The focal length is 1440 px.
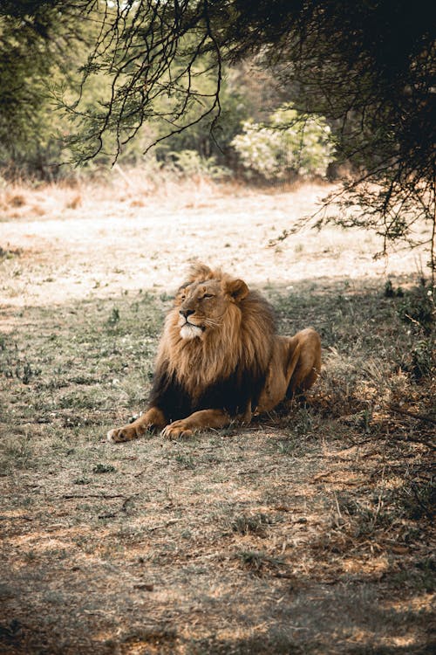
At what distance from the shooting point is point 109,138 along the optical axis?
196 feet

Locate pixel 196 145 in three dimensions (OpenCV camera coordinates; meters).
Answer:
(-1.12, -9.50, 75.19)

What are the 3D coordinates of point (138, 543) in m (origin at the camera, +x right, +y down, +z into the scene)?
(-0.45, 1.22, 8.12)

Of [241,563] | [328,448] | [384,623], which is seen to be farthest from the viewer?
[328,448]

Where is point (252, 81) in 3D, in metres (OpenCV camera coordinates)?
(1.58, -11.27, 66.06)

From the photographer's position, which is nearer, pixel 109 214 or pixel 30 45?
pixel 30 45

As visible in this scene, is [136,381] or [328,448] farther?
[136,381]

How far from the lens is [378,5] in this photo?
956 centimetres

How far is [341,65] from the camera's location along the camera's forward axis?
11.8 metres

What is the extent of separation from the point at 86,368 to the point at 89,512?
7.57 meters

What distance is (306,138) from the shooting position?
5416cm

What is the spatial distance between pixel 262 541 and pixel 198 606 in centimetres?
132

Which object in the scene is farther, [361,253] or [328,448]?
[361,253]

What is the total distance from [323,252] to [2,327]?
12.0m

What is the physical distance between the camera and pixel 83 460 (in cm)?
1101

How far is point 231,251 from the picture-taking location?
109 feet

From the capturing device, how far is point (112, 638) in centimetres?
619

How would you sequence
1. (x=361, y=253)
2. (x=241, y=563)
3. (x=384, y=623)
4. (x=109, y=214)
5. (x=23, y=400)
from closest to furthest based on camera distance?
(x=384, y=623), (x=241, y=563), (x=23, y=400), (x=361, y=253), (x=109, y=214)

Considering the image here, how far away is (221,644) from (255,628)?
267 millimetres

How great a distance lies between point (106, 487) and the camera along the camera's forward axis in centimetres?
987

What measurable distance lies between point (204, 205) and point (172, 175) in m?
11.5

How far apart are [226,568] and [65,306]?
53.6 feet

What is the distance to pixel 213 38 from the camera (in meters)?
8.78
